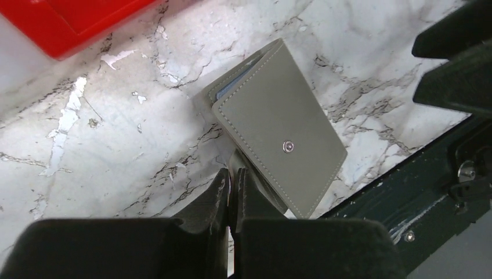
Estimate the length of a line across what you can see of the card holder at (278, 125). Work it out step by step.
Physical size ~ 10.8 cm
Edge pixels: (237, 65), (325, 192)
Apparent size = sqrt((325 - 237)**2 + (192 - 65)**2) = 155 px
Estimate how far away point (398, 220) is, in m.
0.259
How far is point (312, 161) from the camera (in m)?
0.175
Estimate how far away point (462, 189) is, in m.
0.279
